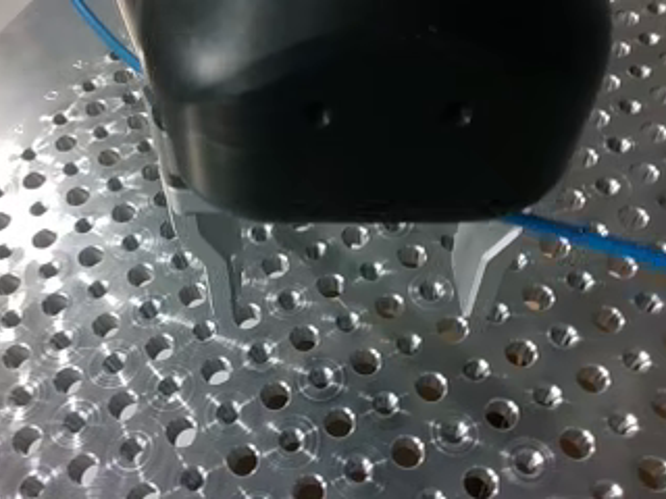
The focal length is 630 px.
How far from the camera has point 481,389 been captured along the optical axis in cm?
18.2

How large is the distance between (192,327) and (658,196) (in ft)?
0.522

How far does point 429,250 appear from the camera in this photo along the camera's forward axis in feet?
0.685

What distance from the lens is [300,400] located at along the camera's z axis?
0.598 ft

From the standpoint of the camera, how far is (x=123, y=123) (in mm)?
248

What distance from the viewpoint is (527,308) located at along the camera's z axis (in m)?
0.195

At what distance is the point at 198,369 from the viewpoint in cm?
18.9

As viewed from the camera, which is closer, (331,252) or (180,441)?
(180,441)

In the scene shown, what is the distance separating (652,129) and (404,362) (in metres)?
0.128

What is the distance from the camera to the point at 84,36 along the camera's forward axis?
279 mm

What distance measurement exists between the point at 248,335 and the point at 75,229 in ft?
0.254

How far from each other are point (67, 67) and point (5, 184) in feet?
0.210

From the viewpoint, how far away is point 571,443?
0.175m

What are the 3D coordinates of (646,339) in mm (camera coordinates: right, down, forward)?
(91, 26, 189)

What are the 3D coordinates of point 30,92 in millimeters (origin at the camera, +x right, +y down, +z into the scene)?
(-126, -65, 261)

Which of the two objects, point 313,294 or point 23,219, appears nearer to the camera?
point 313,294

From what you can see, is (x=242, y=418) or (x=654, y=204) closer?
(x=242, y=418)

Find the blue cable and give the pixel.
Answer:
[617,246]
